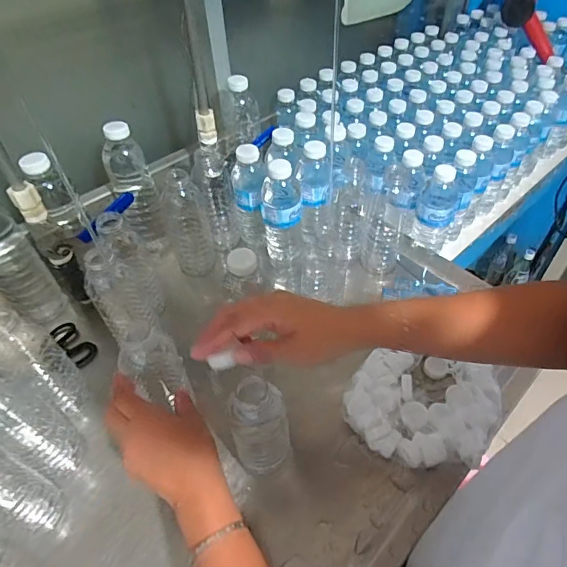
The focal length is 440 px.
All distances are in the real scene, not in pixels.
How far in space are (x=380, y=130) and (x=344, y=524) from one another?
609 millimetres

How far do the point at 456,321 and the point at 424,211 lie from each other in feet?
1.05

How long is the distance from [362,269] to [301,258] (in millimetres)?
99

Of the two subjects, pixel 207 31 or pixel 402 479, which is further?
pixel 207 31

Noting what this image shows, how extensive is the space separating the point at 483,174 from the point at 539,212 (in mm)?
823

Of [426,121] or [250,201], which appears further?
[426,121]

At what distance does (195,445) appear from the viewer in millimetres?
407

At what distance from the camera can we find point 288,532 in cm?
46.3

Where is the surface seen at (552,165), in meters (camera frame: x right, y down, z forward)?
(0.608, -0.267, 0.928)

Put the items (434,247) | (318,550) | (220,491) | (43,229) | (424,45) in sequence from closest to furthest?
1. (220,491)
2. (318,550)
3. (43,229)
4. (434,247)
5. (424,45)

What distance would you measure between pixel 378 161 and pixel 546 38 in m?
0.65

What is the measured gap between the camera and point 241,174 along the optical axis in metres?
0.63

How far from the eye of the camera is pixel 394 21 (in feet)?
3.21

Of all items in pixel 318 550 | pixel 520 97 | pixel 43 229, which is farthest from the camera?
pixel 520 97

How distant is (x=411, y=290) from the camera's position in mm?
651

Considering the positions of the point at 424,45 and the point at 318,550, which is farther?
the point at 424,45

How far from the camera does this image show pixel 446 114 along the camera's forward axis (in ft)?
2.52

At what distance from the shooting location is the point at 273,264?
27.74 inches

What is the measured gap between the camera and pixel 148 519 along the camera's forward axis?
0.48 meters

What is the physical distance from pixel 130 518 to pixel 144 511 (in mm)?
14

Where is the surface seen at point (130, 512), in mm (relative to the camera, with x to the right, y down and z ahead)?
(-162, 248, 488)

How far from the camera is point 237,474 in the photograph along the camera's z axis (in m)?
0.50

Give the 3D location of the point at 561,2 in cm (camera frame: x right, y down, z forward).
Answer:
(75.9, -76.3, 111.5)
